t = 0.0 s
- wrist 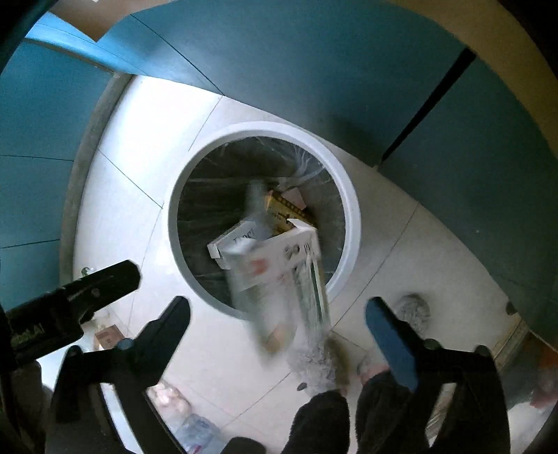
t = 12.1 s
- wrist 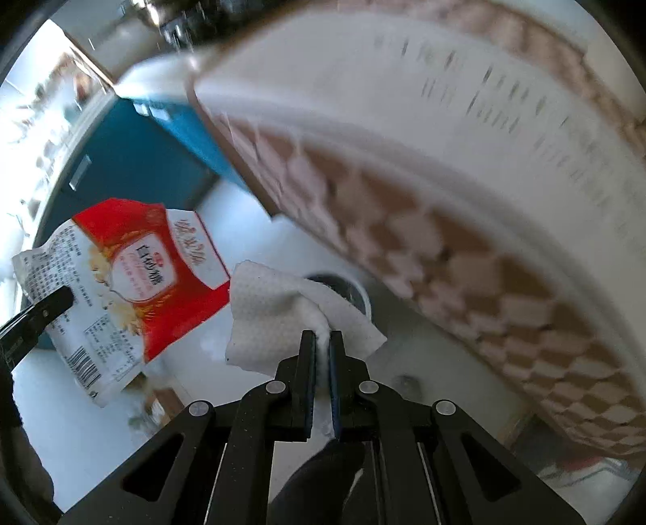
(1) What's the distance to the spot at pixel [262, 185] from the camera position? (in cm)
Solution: 40.5 centimeters
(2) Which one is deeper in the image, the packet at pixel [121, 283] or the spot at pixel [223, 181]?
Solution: the spot at pixel [223, 181]
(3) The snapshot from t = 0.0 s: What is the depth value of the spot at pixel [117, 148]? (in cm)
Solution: 59.3 centimeters
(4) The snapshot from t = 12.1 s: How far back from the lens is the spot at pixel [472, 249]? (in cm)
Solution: 15.0 centimeters
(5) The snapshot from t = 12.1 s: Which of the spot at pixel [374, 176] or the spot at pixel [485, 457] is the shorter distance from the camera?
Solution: the spot at pixel [485, 457]
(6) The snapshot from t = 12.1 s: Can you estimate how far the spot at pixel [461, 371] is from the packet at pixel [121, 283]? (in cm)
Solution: 89.7 centimeters
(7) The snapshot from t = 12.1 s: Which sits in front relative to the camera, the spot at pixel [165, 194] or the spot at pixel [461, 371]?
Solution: the spot at pixel [461, 371]
